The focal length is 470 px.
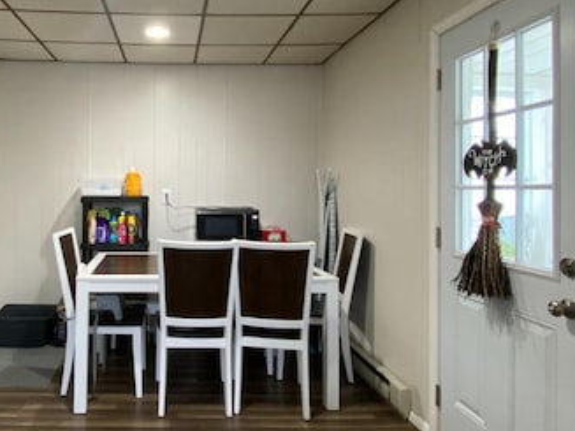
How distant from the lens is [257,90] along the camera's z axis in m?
4.29

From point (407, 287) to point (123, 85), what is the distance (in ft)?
9.32

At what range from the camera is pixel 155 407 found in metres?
2.73

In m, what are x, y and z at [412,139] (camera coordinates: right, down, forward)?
(0.65, -0.43, 2.85)

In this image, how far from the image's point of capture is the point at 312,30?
343 centimetres

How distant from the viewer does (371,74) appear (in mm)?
3378

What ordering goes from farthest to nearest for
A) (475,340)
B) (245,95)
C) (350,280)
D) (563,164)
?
(245,95) → (350,280) → (475,340) → (563,164)

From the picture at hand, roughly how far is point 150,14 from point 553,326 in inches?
104

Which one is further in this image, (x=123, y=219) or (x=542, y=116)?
(x=123, y=219)

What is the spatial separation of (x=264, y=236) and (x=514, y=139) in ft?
7.50

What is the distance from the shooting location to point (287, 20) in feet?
10.4

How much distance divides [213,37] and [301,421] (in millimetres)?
2637

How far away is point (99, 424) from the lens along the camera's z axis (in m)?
2.45

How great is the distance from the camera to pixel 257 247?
2689mm

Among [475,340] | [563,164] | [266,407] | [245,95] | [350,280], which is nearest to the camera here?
[563,164]

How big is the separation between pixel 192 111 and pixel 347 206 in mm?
1595

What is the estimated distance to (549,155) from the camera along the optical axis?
1932 mm

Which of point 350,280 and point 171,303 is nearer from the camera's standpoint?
point 171,303

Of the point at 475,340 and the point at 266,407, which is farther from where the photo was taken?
the point at 266,407

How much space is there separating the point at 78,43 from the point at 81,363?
7.85ft

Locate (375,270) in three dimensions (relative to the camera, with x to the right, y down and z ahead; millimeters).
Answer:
(529, 354, 3384)

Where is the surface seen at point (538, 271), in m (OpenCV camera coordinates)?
(0.88, 0.20, 2.00)

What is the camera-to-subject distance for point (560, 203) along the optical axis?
6.17ft
